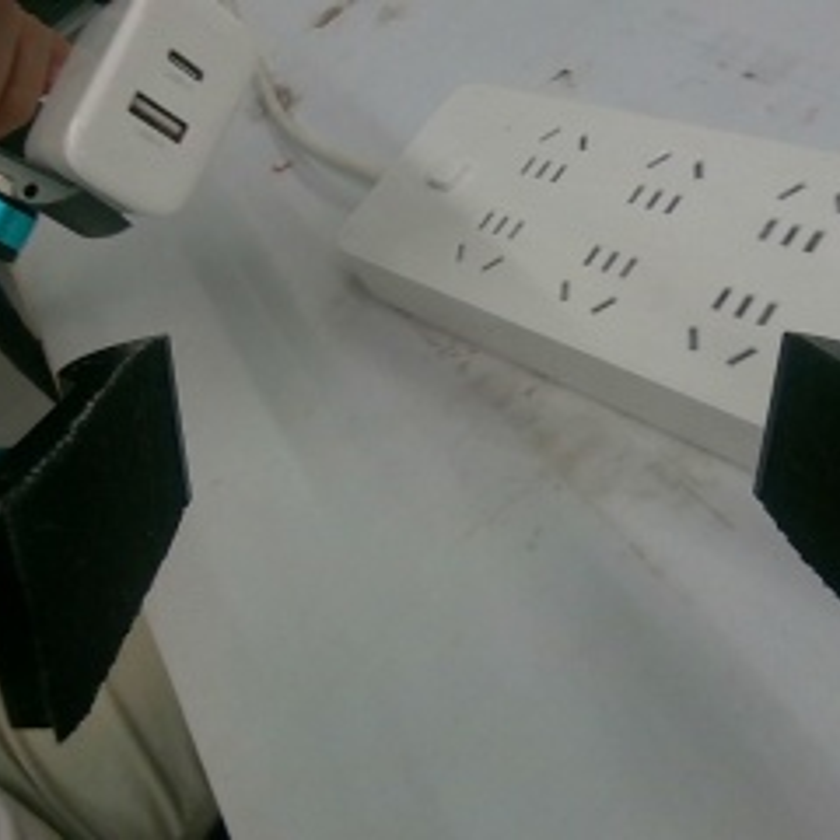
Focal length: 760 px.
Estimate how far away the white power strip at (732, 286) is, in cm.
22.9
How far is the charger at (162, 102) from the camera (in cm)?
17.0
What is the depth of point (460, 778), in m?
0.20
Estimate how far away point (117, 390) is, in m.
0.09
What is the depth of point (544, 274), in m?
0.23
